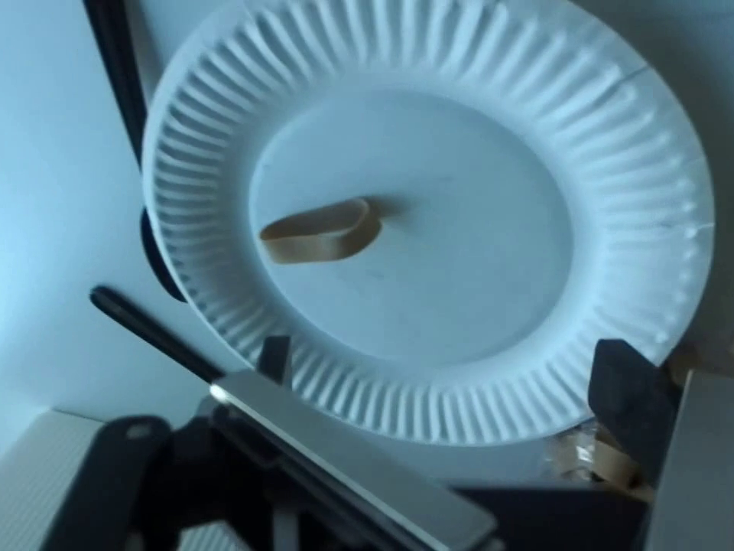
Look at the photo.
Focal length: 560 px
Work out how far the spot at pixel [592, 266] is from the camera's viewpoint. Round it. About 9 inches
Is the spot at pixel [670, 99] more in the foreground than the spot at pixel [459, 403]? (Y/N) Y
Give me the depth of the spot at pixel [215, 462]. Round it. About 4 inches
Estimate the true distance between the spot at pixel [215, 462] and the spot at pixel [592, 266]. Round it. About 7 inches
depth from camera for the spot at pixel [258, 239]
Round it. About 10 inches
